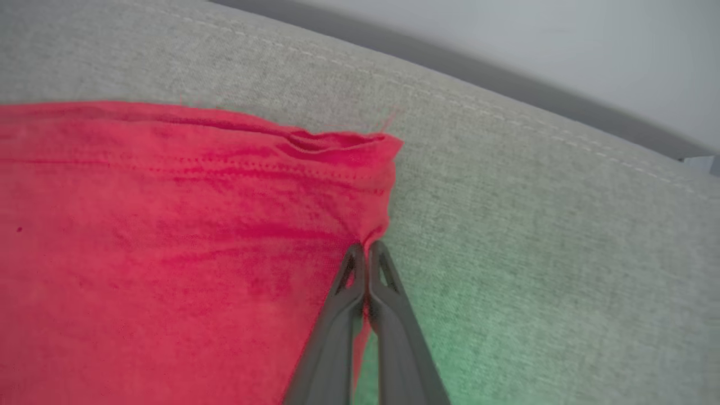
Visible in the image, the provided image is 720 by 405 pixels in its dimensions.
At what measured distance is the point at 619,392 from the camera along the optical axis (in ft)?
0.423
